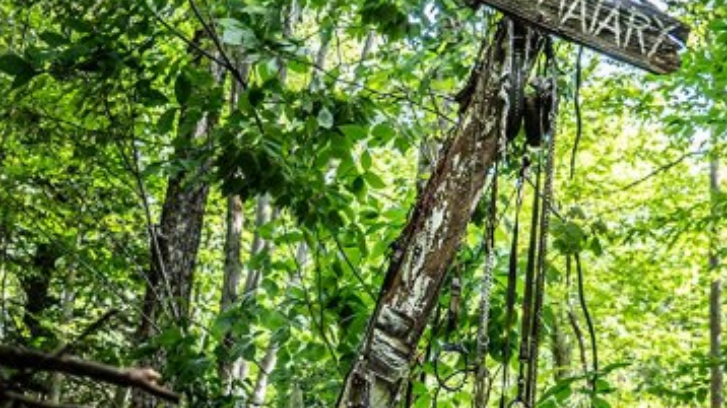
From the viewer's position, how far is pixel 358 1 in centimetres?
357

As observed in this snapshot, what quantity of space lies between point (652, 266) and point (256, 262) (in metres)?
9.20

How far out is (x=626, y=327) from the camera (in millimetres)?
14178

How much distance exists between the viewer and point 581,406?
3.51m

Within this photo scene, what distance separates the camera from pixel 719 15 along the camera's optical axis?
7178mm

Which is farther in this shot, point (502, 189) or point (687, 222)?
point (687, 222)

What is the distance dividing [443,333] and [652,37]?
1.74 meters

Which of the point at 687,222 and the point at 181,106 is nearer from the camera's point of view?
the point at 181,106

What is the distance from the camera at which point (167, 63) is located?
3.65 m

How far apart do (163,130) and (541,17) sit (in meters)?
1.73

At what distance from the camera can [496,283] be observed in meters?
4.18

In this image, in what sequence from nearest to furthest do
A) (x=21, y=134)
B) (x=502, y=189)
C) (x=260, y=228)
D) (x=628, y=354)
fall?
(x=260, y=228) < (x=502, y=189) < (x=21, y=134) < (x=628, y=354)

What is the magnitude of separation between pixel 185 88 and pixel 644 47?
2.05 m

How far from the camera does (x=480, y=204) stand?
375 centimetres

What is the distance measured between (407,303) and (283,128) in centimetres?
108

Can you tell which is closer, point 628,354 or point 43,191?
point 43,191

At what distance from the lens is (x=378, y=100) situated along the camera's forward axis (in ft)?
13.0

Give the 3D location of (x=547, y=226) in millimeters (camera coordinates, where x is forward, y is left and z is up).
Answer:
(3417, -876, -107)

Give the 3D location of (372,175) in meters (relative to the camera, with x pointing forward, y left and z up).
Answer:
(3.72, -0.06, 0.14)

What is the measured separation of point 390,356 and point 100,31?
1.86m

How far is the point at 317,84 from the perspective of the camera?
11.1ft

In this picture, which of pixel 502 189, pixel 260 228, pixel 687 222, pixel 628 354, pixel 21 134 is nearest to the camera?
pixel 260 228

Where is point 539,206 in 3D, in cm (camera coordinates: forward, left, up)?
(339, -83, -1)
